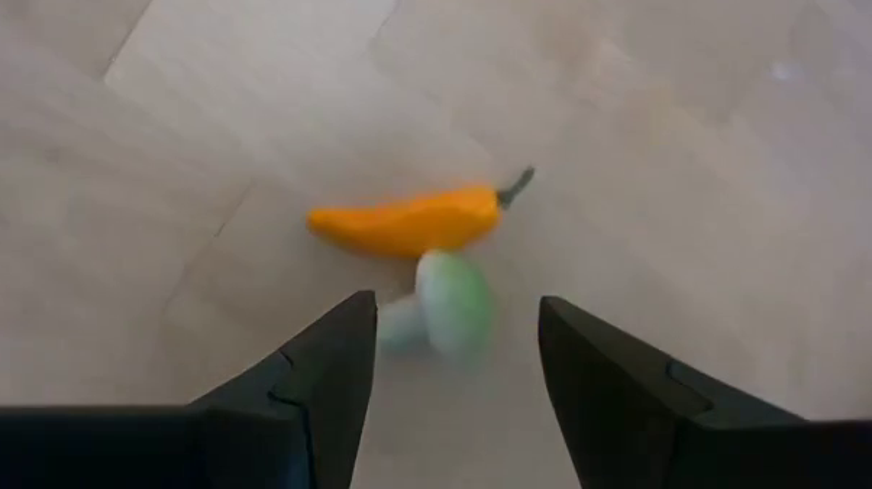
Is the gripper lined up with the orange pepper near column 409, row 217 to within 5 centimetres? Yes.
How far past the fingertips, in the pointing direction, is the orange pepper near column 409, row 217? 2.3 centimetres.
